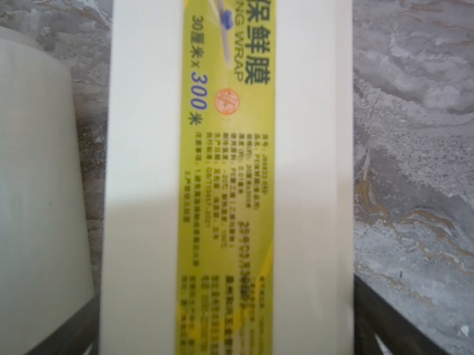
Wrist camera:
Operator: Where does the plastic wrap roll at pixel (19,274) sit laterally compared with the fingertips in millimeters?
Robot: Left: 120 mm.
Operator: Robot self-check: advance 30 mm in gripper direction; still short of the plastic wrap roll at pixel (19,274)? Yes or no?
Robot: No.
